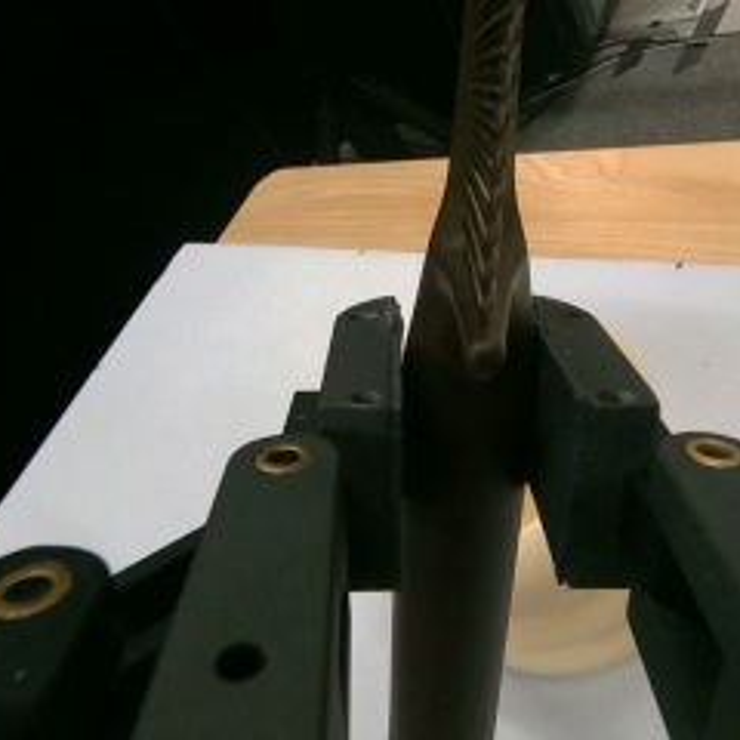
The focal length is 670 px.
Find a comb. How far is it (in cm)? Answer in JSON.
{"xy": [460, 522], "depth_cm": 9.3}
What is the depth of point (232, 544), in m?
0.06
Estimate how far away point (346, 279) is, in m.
0.42
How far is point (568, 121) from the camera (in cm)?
150.8
